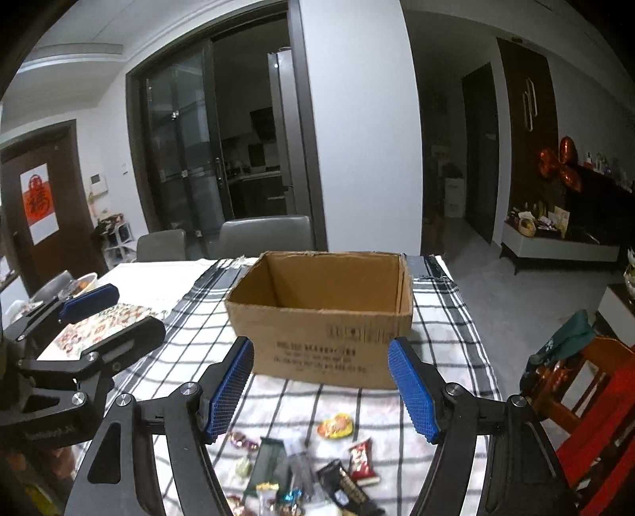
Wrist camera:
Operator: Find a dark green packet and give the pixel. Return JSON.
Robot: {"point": [268, 461]}
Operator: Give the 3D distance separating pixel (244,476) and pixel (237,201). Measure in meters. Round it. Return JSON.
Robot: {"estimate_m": 3.74}
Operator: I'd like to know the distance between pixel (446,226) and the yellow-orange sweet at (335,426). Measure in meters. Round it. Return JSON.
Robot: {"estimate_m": 3.15}
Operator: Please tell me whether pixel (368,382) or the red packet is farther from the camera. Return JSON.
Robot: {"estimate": "pixel (368,382)"}
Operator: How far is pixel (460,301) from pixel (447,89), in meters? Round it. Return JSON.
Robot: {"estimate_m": 3.52}
